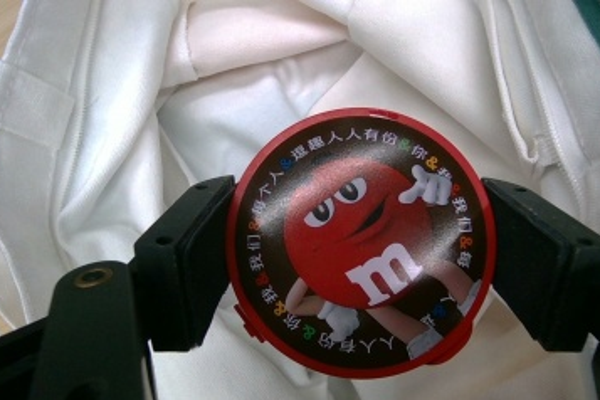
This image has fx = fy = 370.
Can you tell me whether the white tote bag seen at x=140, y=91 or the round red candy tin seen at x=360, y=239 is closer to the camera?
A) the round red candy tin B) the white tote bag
A
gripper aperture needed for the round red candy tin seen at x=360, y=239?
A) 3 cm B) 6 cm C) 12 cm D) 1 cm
B
